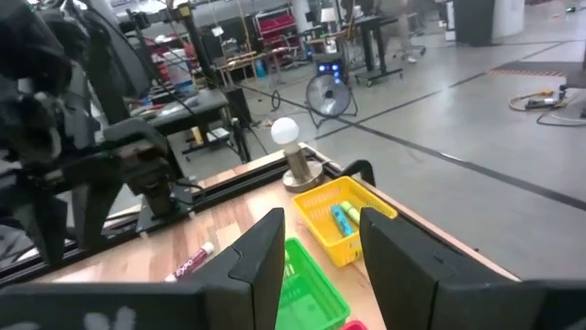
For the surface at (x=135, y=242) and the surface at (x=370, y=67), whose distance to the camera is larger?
the surface at (x=370, y=67)
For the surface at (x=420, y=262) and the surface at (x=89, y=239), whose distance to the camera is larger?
the surface at (x=89, y=239)
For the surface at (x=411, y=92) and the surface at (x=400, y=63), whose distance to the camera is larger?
the surface at (x=400, y=63)
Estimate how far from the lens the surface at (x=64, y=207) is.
29.1 cm
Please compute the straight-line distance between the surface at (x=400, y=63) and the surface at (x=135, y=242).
497.4 cm
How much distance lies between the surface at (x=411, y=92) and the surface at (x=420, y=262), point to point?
412.9 cm
